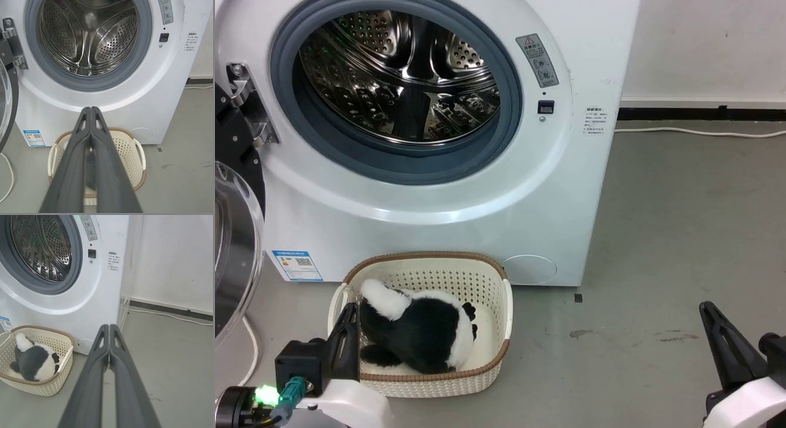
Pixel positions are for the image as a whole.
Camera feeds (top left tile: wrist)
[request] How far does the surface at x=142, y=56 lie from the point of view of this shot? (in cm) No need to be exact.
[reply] 43 cm
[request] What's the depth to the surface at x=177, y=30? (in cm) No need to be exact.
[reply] 38 cm
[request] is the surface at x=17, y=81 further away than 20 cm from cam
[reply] yes
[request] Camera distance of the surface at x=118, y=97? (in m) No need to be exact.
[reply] 0.51 m
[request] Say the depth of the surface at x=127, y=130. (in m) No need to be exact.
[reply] 0.59 m
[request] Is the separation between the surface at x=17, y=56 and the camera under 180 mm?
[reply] no
